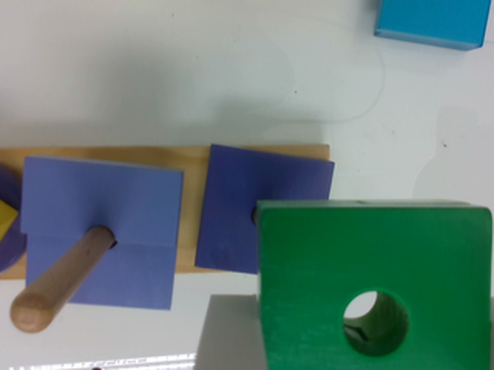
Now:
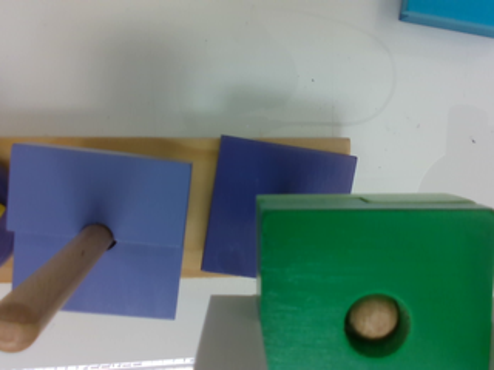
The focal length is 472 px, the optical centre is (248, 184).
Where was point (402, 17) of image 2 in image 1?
[376, 33]
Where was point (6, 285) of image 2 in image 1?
[21, 282]
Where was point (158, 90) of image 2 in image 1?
[154, 102]
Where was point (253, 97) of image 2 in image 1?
[242, 108]
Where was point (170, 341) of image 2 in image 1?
[168, 332]
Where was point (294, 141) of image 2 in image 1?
[279, 147]
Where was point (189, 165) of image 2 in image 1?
[180, 174]
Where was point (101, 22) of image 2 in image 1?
[101, 41]
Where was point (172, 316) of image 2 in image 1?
[167, 307]
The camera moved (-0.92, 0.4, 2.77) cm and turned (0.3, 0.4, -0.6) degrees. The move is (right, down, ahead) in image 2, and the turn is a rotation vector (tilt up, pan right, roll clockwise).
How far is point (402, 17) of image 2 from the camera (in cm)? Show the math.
In image 1: (376, 33)
Lens distortion: small
Corrected for the turn = (376, 33) rotated by (-0.3, -0.4, 0.6) degrees = (374, 37)
Parallax in x = 374 − 402 = -28 px
Pixels from centre = 374 − 248 = 126 px
Depth = (focal length × move right − pixels from centre × move ahead) ÷ parallax = (472 × (-0.92) − 126 × 2.77) ÷ (-28) = (-434.24 − 349.02) ÷ (-28) = -783.26 ÷ (-28) = 28.0 cm
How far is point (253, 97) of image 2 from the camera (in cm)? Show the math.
In image 1: (242, 108)
Lens distortion: small
Corrected for the turn = (242, 108) rotated by (-0.3, -0.4, 0.6) degrees = (239, 110)
Parallax in x = 239 − 253 = -14 px
Pixels from centre = 239 − 248 = -9 px
Depth = (focal length × move right − pixels from centre × move ahead) ÷ parallax = (472 × (-0.92) − (-9) × 2.77) ÷ (-14) = (-434.24 − (-24.93)) ÷ (-14) = -409.31 ÷ (-14) = 29.2 cm
